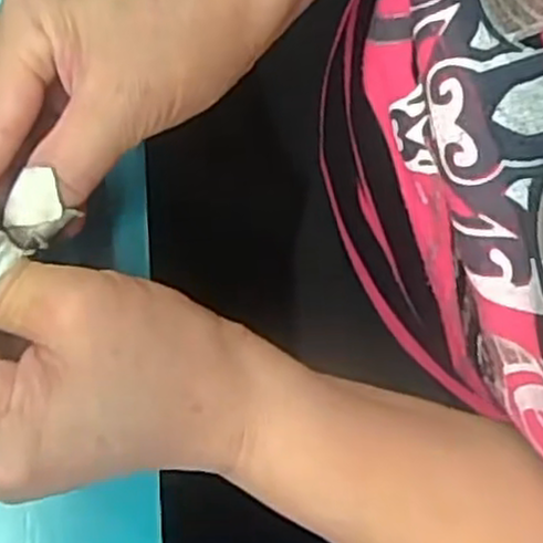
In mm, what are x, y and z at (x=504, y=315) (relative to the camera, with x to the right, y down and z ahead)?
(68, 11, 251)

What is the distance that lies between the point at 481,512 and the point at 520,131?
113 millimetres

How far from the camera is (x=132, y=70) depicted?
0.242 m

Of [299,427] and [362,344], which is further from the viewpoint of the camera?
[362,344]

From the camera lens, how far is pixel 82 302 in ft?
0.776

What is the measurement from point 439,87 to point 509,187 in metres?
0.038

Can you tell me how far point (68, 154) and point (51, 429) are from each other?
0.083 metres

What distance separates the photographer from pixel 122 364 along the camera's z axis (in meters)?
0.234

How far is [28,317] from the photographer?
23.9 centimetres

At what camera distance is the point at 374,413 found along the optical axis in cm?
27.1

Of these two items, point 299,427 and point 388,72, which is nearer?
point 299,427

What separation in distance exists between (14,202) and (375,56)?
0.153 m

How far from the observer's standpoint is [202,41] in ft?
0.818

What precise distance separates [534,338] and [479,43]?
0.087 meters

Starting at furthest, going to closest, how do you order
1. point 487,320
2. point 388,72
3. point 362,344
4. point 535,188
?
1. point 362,344
2. point 388,72
3. point 487,320
4. point 535,188

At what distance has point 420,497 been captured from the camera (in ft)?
0.851

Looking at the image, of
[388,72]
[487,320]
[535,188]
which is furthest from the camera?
[388,72]

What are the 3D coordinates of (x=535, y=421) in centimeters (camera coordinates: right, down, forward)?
(7.4, 4.1, 24.9)

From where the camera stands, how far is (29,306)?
0.238 metres

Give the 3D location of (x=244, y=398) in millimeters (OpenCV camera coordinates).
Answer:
(-9, 37, 251)

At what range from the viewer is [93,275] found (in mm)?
247
